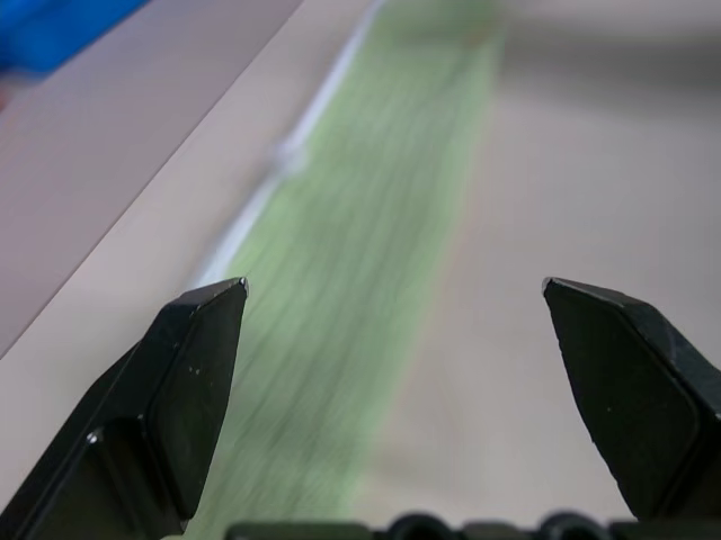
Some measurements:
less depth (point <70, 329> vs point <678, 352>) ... point <678, 352>
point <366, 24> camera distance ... 14.0 in
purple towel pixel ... purple towel not found
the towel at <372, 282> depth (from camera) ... 8.6 in
